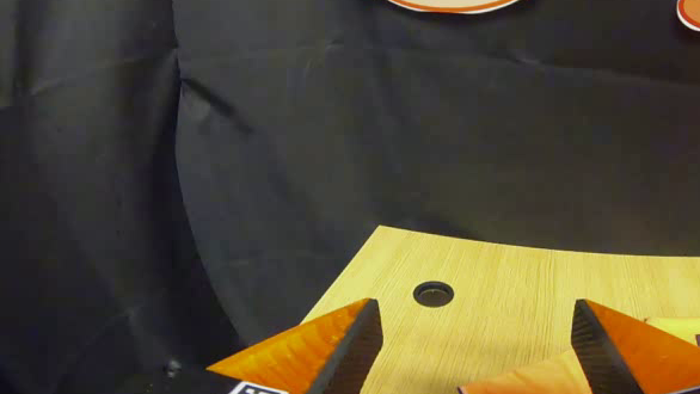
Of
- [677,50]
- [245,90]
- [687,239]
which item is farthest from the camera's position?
[245,90]

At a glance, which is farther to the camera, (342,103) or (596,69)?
(342,103)

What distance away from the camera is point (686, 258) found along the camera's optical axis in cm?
41.2

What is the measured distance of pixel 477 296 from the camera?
0.494 m

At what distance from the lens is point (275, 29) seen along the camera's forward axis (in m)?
0.511

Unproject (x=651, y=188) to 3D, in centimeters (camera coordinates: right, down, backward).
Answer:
(38.5, 0.0, -38.4)

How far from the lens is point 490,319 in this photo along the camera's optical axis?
451mm

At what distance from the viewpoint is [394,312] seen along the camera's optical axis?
1.634ft

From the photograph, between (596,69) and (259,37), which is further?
(259,37)

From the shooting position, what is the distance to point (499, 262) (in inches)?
21.41

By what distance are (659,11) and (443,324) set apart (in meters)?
0.502

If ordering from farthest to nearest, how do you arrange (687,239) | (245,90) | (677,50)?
1. (245,90)
2. (687,239)
3. (677,50)

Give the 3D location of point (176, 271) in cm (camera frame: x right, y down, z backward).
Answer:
(-32.4, 15.8, -63.4)

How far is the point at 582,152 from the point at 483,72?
174 mm

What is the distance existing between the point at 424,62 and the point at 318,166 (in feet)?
0.826

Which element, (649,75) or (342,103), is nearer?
(649,75)

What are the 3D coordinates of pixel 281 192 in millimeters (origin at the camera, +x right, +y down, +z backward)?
(-116, -5, -636)

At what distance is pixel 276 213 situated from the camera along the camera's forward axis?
65.3 cm

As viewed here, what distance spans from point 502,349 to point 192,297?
21.38 inches

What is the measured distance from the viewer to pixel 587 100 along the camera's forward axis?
369 millimetres

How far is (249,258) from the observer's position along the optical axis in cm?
69.3

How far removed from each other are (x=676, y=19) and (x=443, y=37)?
0.285 m

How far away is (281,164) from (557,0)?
1.564 feet
